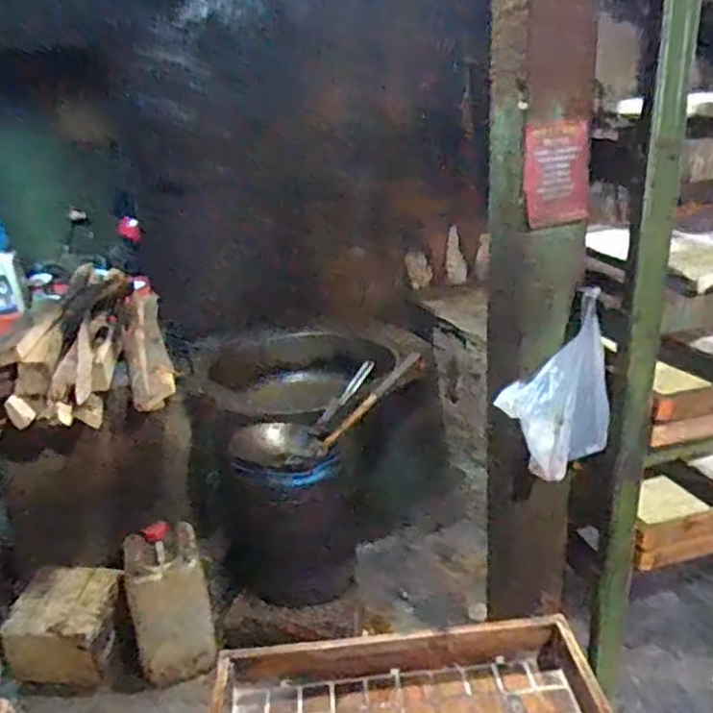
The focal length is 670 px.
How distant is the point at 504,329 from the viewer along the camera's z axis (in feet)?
4.98

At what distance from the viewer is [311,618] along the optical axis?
2.13 meters

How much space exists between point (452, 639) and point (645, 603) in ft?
4.84

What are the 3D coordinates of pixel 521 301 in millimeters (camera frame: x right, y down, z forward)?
(362, -122, 1471)

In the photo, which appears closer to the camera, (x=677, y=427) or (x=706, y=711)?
(x=677, y=427)

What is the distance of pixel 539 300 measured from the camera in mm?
1469

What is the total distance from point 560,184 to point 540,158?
7.4 cm

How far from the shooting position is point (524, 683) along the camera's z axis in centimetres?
104.3

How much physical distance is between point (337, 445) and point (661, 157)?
139.1 cm

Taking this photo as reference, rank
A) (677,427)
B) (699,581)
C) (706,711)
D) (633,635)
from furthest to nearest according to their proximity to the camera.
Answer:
1. (699,581)
2. (633,635)
3. (706,711)
4. (677,427)

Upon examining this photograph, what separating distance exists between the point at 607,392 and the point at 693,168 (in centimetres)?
48.5

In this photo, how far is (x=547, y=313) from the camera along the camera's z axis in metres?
1.48

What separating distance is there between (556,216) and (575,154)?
127 mm

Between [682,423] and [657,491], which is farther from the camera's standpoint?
[657,491]

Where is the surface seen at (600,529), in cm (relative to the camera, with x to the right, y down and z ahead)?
(58.6, 41.7, 160.9)

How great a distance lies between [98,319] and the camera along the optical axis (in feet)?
7.48

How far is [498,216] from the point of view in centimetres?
145.9

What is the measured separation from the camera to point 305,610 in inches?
83.84

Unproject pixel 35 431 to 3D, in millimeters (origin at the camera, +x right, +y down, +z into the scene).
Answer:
(-892, 209, 1855)

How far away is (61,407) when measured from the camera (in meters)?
1.82

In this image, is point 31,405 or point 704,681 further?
point 704,681

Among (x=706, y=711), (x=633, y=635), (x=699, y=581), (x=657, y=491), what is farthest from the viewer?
(x=699, y=581)

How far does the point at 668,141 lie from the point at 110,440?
5.622ft
